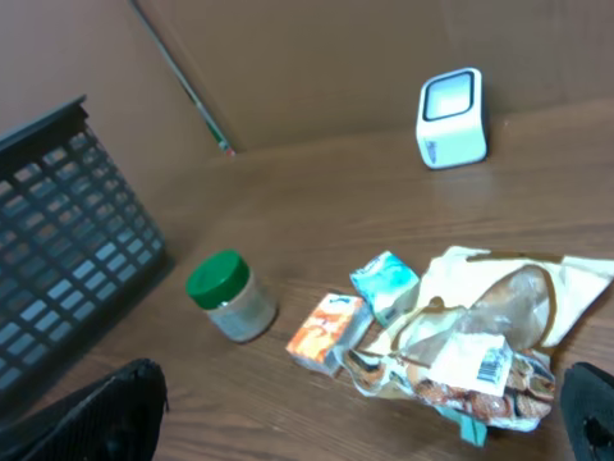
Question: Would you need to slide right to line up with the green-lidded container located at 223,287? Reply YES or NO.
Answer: NO.

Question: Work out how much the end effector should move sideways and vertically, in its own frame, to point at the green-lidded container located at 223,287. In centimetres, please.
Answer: 14.7 centimetres left / 15.7 centimetres down.

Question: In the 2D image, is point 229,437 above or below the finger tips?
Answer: Below.

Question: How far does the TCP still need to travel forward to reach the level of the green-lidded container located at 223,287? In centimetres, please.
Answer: 28.4 centimetres.

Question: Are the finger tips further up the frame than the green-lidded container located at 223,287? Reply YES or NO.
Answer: NO.

